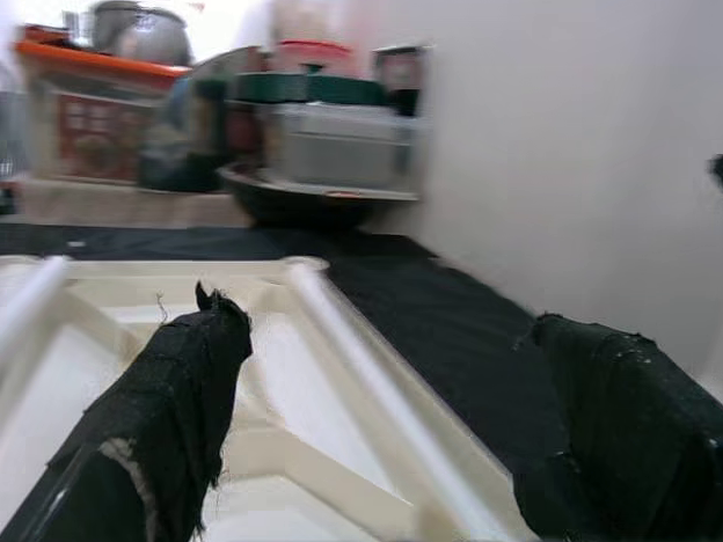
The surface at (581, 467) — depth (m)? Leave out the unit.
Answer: 0.086
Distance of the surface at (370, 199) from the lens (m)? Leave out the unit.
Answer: 0.889
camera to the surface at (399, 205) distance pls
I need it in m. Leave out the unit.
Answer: 0.985
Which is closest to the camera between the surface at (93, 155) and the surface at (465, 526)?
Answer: surface at (465, 526)
